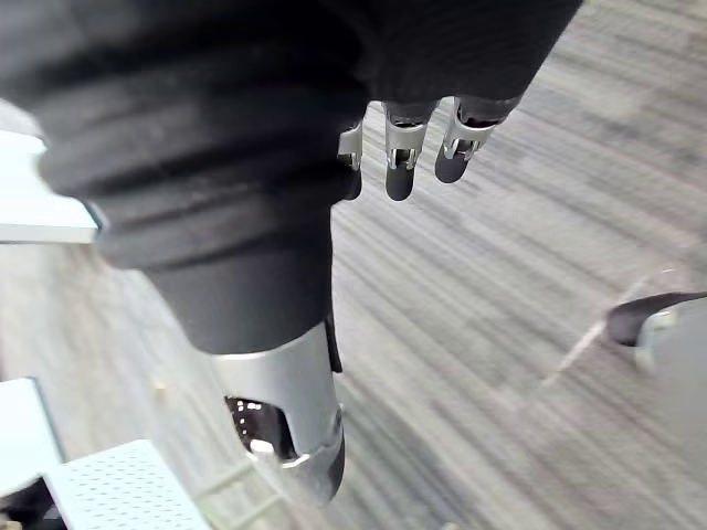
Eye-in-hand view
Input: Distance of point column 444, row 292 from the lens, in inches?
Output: 24.5 inches
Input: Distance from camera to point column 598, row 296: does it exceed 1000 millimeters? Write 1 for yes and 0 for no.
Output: 0
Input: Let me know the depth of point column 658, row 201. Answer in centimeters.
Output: 45.2 centimeters
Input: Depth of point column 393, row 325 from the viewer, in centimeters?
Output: 69.2 centimeters
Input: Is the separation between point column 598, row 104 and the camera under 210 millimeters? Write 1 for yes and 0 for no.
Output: 0
